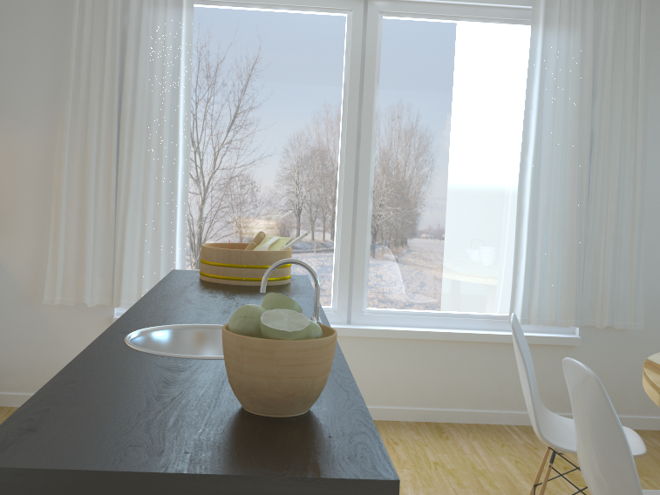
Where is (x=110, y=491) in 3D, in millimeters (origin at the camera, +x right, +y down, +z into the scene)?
(-297, 329, 1049)

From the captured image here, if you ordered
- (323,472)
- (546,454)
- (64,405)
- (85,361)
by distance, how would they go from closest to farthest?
(323,472)
(64,405)
(85,361)
(546,454)

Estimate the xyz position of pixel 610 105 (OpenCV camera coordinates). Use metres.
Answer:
(1.63, -0.82, 4.50)

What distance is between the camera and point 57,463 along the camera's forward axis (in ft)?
3.49

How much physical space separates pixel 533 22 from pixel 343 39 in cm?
111

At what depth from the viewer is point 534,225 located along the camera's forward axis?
454 cm

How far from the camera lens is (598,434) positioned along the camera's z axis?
2116mm

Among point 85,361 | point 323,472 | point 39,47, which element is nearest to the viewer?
point 323,472

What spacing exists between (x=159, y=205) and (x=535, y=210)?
216 centimetres

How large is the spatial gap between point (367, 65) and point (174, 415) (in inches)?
137

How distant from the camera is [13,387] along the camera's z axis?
4.41 m

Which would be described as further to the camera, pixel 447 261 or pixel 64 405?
pixel 447 261

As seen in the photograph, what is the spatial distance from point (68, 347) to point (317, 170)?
5.80 ft

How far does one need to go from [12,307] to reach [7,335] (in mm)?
168

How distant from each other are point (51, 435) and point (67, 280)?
3.31m

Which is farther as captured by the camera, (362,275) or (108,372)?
(362,275)

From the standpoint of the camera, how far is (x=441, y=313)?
466 centimetres

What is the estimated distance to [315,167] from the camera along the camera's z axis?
4545 millimetres

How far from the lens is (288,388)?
1.30 meters

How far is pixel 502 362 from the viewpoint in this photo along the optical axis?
4635mm

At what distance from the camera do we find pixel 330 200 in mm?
4570

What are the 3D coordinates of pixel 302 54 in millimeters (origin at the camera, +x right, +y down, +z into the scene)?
(-164, -1135, 4485)

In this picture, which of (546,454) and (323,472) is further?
(546,454)
